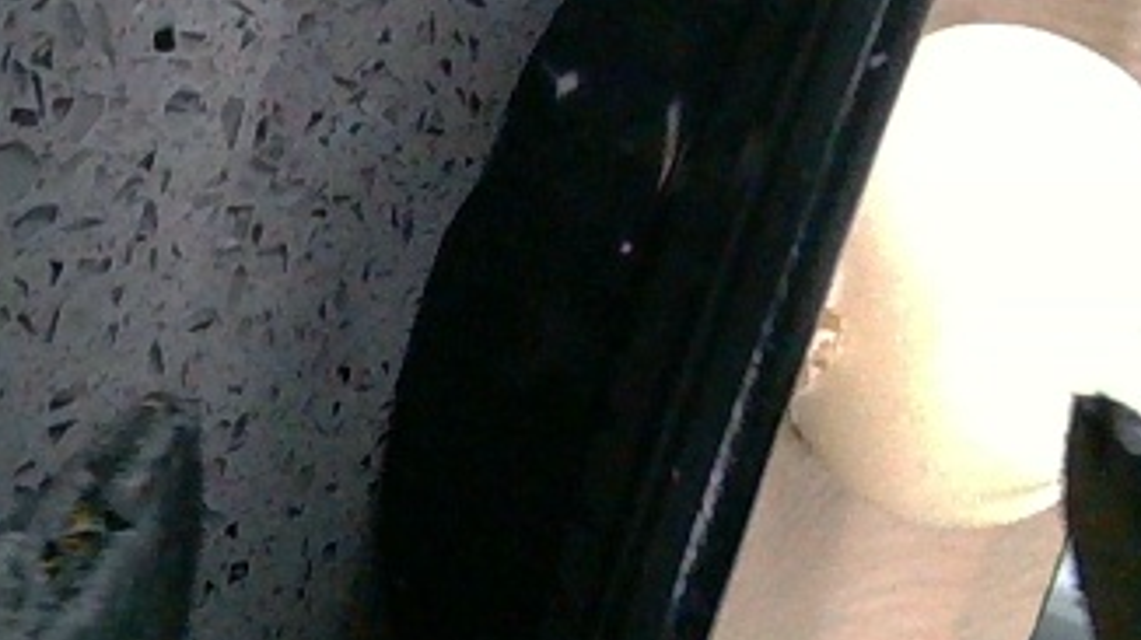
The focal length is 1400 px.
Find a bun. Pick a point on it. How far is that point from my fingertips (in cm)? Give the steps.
Where the fingertips would meet: at (604, 438), depth ≈ 10.0 cm
Bun: at (1002, 285), depth ≈ 13.9 cm
Forward = object depth - fingertip depth = 13.9 - 10.0 = 3.9 cm
Right of the fingertips ≈ 4.3 cm
Down from the fingertips ≈ -0.7 cm
Total distance = sqrt(forward^2 + right^2 + down^2) = sqrt(3.9^2 + 4.3^2 + (-0.7)^2) = 5.8 cm
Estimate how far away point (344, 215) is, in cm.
11.8
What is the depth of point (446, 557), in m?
0.13
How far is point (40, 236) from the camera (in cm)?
8.9
